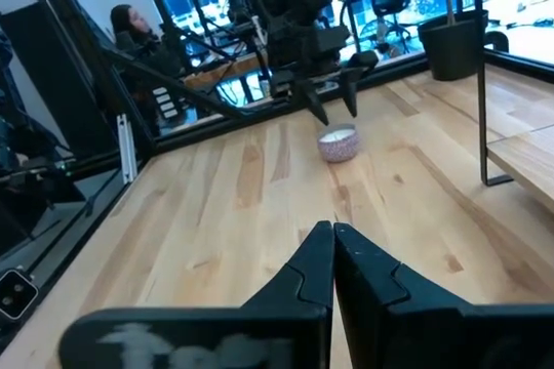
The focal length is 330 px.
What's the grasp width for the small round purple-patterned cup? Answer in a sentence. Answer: The width across the small round purple-patterned cup works out to 5.6 cm.
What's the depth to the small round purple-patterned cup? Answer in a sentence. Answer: Measured from the camera, the small round purple-patterned cup is 46.5 cm away.
